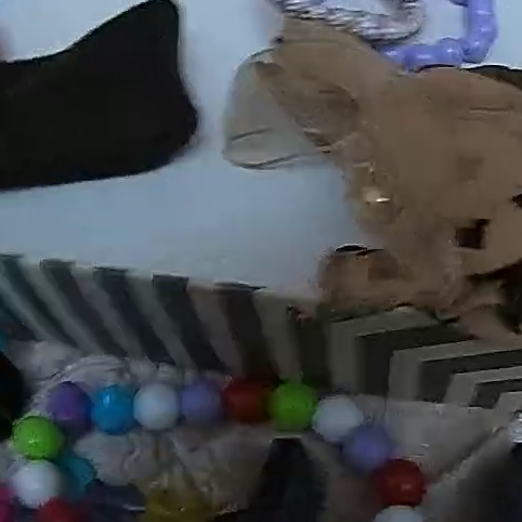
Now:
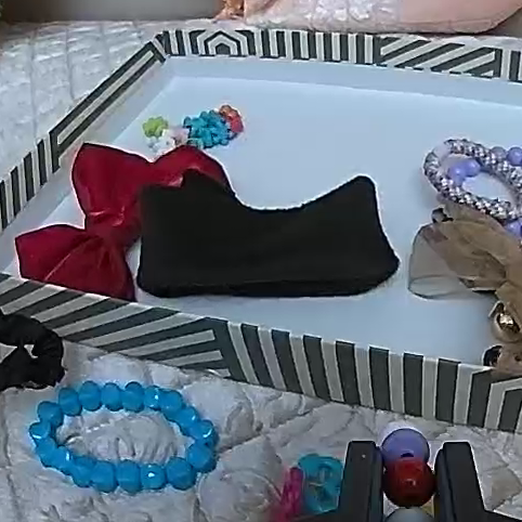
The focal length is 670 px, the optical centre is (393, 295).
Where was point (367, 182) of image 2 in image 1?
[168, 4]
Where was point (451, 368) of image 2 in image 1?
[244, 298]
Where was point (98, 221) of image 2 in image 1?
out of view
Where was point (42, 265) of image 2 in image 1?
out of view
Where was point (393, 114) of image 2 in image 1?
out of view
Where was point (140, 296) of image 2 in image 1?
out of view
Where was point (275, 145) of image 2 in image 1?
out of view
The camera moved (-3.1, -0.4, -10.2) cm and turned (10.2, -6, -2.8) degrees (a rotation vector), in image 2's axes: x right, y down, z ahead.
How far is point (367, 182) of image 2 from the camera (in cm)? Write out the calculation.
In image 1: (168, 4)
Lens distortion: too large to triangulate
Estimated depth ≈ 29.0 cm
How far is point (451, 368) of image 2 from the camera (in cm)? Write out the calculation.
In image 1: (244, 298)
Lens distortion: small
Corrected for the turn = (244, 298) rotated by (-10.2, 6, 2.8) degrees = (312, 412)
Shift in x = 312 - 451 = -139 px
Pixels from centre = 312 - 393 = -81 px
Depth = (focal length × move right - pixels from centre × move ahead) / shift = (670 × (-3.1) - (-81) × (-10.2)) / (-139) = (-2077 - 826.2) / (-139) = -2903.2 / (-139) = 20.9 cm
